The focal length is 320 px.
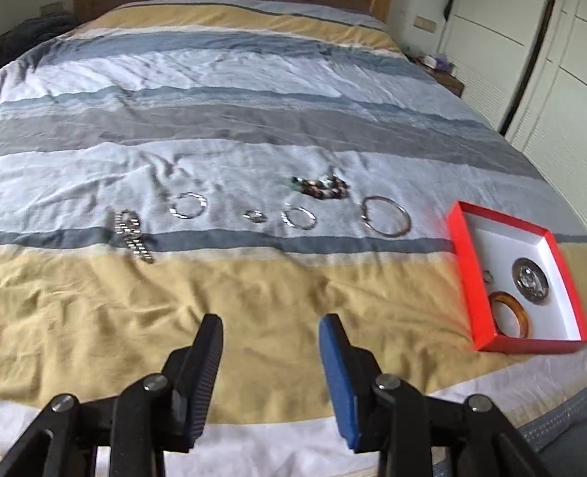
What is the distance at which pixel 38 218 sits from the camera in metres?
0.29

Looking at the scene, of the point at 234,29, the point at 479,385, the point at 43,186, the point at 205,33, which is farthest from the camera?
the point at 234,29

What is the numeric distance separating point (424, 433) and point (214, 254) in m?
0.27

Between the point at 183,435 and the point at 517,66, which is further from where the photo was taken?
the point at 517,66

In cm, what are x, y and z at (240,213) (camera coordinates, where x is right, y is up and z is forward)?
(-5.9, 2.8, 35.3)

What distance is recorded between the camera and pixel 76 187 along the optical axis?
13.06 inches

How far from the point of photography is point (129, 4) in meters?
1.06

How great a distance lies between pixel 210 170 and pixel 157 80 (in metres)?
0.40

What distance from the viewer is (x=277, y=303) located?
282 mm

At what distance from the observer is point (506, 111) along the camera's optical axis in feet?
4.39

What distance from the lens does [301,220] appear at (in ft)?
1.20

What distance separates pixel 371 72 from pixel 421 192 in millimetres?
671

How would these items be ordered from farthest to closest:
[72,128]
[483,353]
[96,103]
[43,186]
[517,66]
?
[517,66], [96,103], [72,128], [43,186], [483,353]

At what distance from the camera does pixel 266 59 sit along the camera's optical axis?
82.2cm

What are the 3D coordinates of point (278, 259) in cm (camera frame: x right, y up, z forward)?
(-1.5, -2.1, 31.6)

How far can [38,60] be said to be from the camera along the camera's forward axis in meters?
0.73

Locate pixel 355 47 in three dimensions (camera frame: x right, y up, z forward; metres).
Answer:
(0.280, 0.820, 1.181)

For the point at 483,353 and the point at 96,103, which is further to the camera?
the point at 96,103

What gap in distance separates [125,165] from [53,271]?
181mm

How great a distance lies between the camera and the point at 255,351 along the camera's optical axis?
244mm

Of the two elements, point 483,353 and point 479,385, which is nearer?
point 479,385

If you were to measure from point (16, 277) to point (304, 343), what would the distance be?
29.6 cm

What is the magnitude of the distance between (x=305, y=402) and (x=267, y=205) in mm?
226
